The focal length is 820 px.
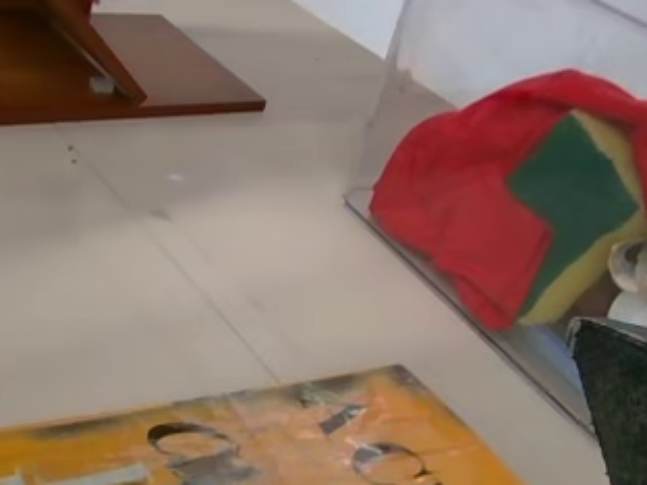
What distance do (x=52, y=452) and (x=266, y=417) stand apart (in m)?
0.083

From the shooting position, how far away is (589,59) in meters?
0.393

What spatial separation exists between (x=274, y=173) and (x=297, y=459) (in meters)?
0.273

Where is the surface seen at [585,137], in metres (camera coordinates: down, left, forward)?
(-0.048, -0.119, 0.399)

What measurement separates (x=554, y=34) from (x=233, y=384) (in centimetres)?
22.3

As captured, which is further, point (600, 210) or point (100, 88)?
point (100, 88)

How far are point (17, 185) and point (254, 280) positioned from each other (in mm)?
142

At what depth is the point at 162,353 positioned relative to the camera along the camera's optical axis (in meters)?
0.359

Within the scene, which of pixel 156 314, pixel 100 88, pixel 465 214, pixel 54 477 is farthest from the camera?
pixel 100 88

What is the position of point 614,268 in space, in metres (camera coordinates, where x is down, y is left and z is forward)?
(0.012, -0.131, 0.393)

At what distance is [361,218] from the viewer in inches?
20.40

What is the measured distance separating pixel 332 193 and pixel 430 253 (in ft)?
0.310

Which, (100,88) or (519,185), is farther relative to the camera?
(100,88)

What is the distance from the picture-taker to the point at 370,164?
0.515 metres

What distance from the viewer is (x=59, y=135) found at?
1.630 feet

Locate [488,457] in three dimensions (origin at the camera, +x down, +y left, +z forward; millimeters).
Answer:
(84, -63, 327)

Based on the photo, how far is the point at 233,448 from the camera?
28.9 cm

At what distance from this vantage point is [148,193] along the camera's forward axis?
47.0cm

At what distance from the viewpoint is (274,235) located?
0.473 meters

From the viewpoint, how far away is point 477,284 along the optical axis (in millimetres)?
444

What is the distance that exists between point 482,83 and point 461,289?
10.9 cm

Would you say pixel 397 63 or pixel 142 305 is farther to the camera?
pixel 397 63

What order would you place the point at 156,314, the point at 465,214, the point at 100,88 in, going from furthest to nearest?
1. the point at 100,88
2. the point at 465,214
3. the point at 156,314
